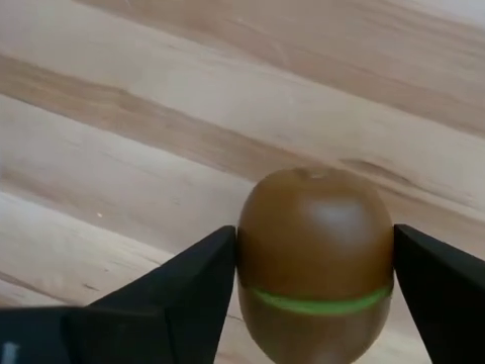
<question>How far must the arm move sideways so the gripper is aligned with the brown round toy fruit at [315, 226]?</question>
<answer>0.3 centimetres left</answer>
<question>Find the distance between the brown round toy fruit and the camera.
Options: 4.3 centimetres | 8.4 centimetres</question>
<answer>8.4 centimetres</answer>
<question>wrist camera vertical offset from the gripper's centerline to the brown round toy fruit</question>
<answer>1.6 centimetres up</answer>
